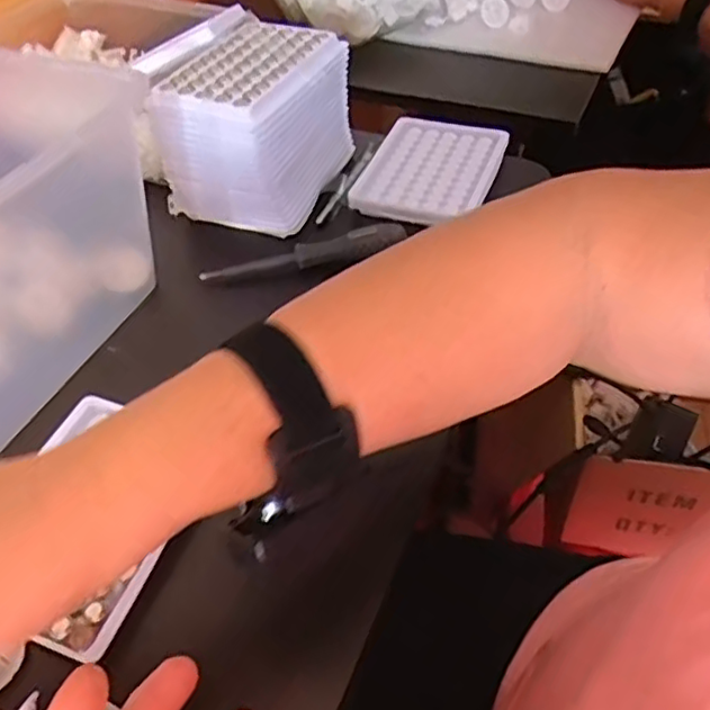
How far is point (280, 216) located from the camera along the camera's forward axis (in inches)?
19.69

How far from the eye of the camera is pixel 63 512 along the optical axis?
0.21m

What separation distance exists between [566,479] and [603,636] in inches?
12.59

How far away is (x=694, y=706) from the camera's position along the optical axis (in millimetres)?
222

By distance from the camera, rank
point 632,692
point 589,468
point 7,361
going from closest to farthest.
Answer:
1. point 632,692
2. point 7,361
3. point 589,468

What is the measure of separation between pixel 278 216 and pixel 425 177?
0.413 ft

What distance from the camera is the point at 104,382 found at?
425 mm

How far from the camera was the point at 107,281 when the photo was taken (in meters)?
0.47

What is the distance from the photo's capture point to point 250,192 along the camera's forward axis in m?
0.49

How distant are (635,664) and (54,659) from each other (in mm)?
245

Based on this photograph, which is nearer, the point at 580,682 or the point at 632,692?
the point at 632,692

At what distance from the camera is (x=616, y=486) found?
59.2 centimetres

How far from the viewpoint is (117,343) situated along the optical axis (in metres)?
0.45

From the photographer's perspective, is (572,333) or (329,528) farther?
(329,528)

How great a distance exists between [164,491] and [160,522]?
1.1 cm

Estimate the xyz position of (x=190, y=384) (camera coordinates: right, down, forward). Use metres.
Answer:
(-0.057, 0.010, 0.240)

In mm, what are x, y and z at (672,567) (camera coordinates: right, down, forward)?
(127, 85, 273)

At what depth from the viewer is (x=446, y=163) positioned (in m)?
0.55

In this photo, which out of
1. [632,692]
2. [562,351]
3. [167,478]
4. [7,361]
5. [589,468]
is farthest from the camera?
[589,468]

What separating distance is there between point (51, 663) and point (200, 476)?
146mm

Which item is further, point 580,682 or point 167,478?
point 580,682

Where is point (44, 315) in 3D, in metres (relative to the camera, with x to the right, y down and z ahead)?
(-0.201, -0.026, 0.447)

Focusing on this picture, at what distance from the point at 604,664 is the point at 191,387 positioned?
0.666ft
